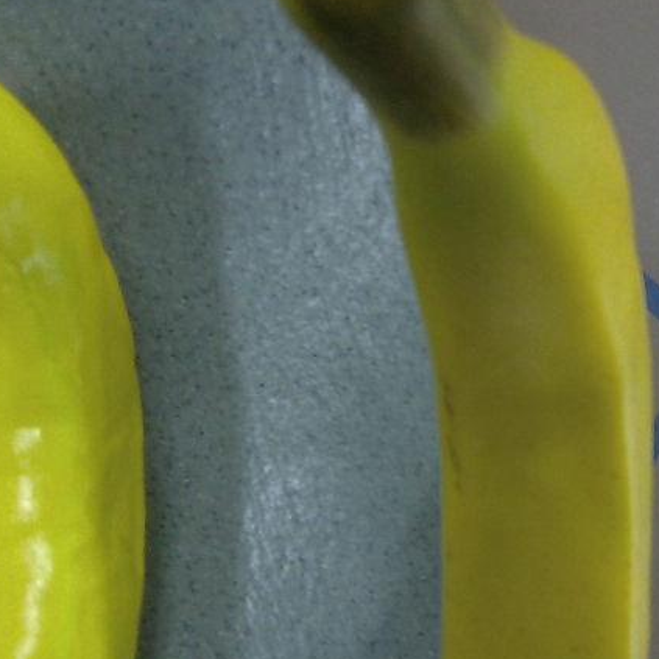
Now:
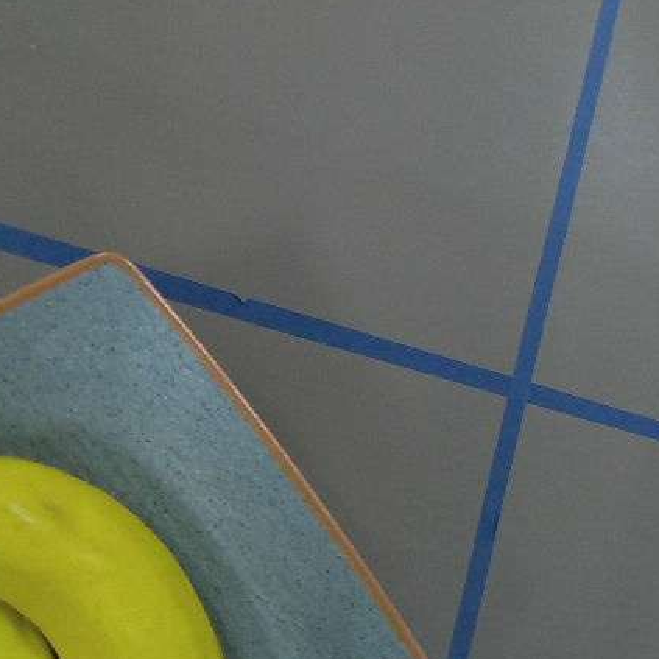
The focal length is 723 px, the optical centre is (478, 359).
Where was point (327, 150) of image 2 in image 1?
out of view
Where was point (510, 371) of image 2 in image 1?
out of view
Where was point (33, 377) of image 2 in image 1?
[193, 54]
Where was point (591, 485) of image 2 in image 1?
out of view
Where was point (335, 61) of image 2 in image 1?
out of view
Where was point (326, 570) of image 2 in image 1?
hidden
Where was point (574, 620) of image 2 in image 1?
out of view
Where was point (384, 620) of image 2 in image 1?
hidden
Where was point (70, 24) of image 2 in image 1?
out of view
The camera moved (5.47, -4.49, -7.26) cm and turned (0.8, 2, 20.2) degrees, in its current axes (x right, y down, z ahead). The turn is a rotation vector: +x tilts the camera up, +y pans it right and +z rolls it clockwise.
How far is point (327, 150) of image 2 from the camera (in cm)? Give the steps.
Same point in image 1: out of view, so can't triangulate
Estimated depth ≈ 32.1 cm
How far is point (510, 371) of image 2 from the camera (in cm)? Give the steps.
Same point in image 1: out of view, so can't triangulate
Estimated depth ≈ 34.9 cm
